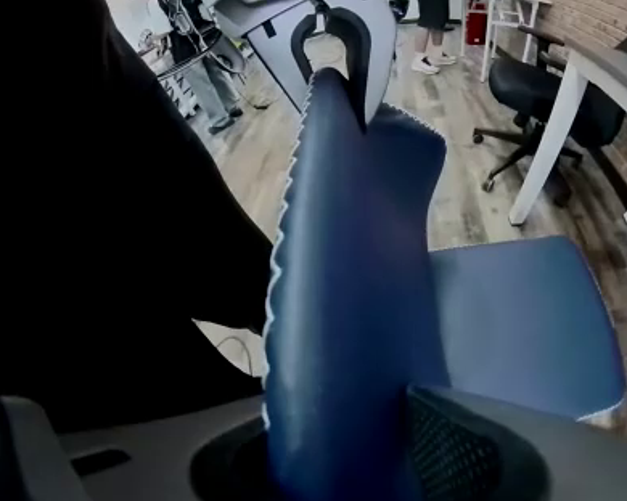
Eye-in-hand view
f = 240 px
1. Find the depth of the surface at (523, 217). I need it in millimeters. Roughly is fine.
roughly 749 millimeters
2. Tell me how far into the scene the surface at (594, 230) sits, measured from the camera. I need it in millimeters. Roughly is fine.
roughly 631 millimeters
3. What is the depth value of the surface at (577, 179)? I need it in millimeters. Roughly is fine.
roughly 772 millimeters
